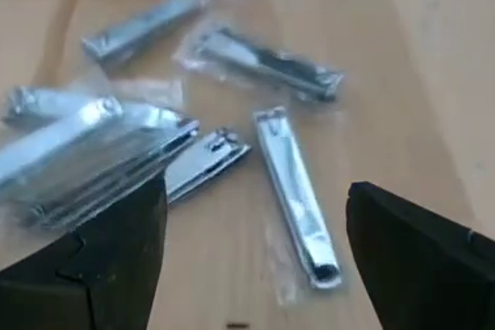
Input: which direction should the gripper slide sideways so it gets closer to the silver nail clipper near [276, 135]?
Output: right
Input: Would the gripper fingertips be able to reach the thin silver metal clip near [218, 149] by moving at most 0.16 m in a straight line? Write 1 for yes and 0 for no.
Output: 1
